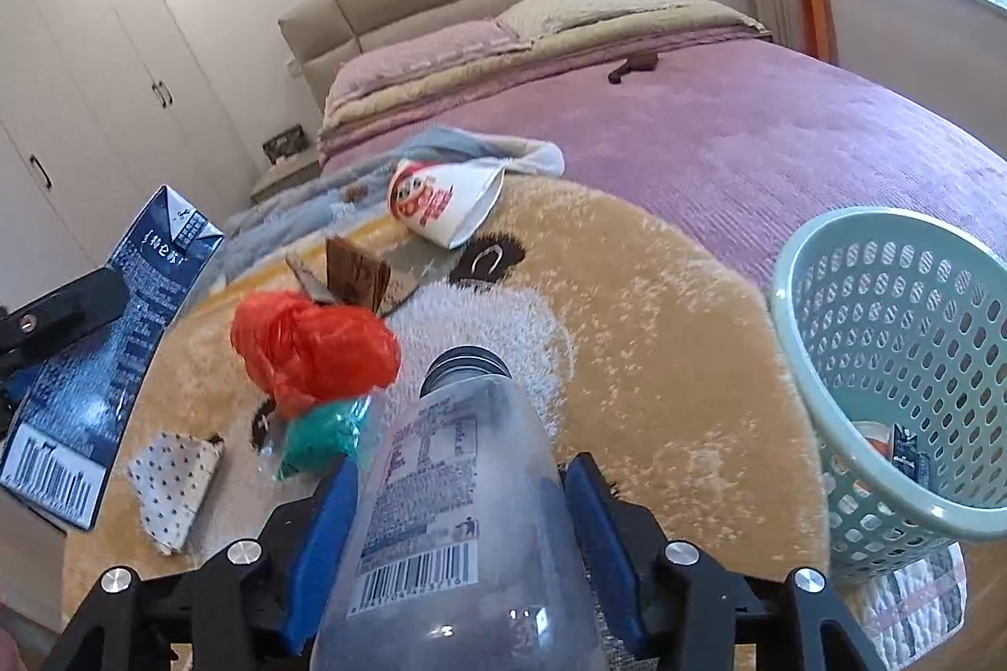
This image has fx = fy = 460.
(1) Looking through the camera, how would the orange plastic bag at pixel x=311, y=347 have to move, left/right, up/down and forward/back, to end up at the dotted paper scrap at pixel x=177, y=488?
A) left: 11cm, then down: 9cm, then forward: 1cm
B) right: 11cm, then down: 9cm, then forward: 1cm
C) left: 11cm, then up: 9cm, then forward: 1cm
D) right: 11cm, then up: 9cm, then forward: 1cm
Solution: A) left: 11cm, then down: 9cm, then forward: 1cm
(2) Find the dotted paper scrap in the image. Is the brown wrapper to the right or left of it?
A) right
B) left
Solution: A) right
(3) Is the dotted paper scrap down or up from the white crushed cup as it appears in the image?
A) up
B) down
Solution: B) down
(4) Looking at this image, is the dotted paper scrap placed to the right or the left of the white crushed cup?
A) left
B) right
Solution: A) left
